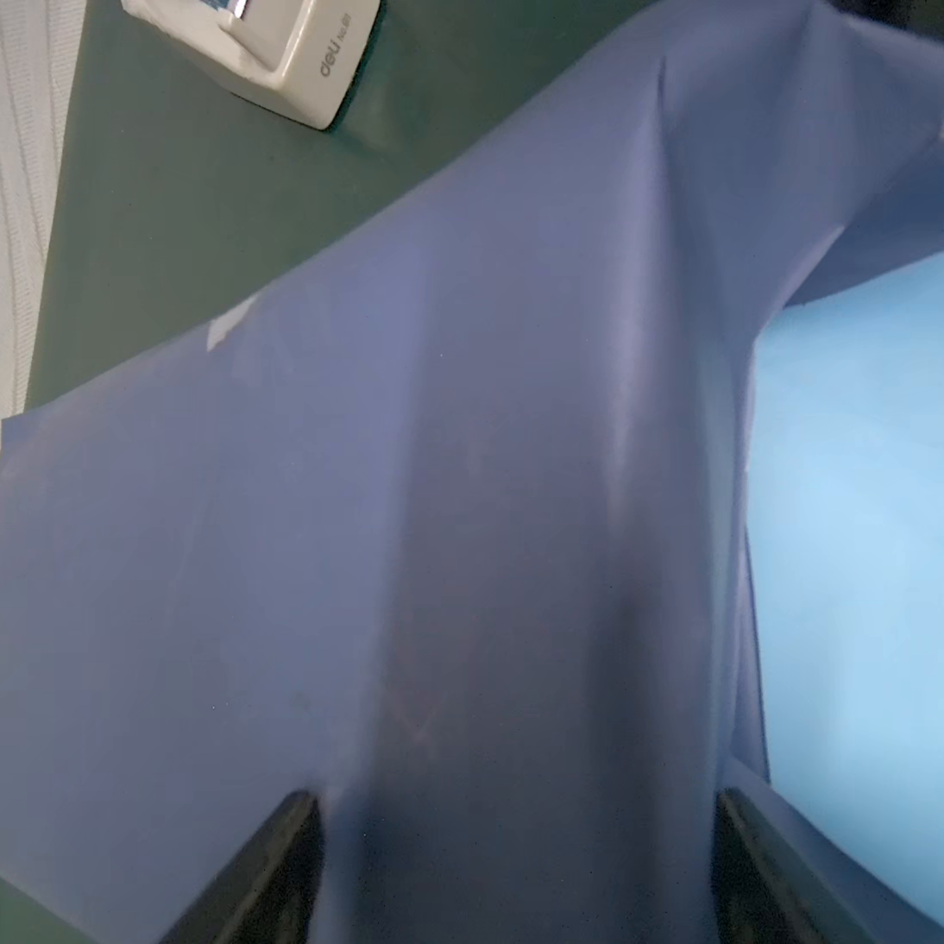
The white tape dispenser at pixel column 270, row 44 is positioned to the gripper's left.
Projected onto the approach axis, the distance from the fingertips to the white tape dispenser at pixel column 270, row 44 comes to 19.1 centimetres.
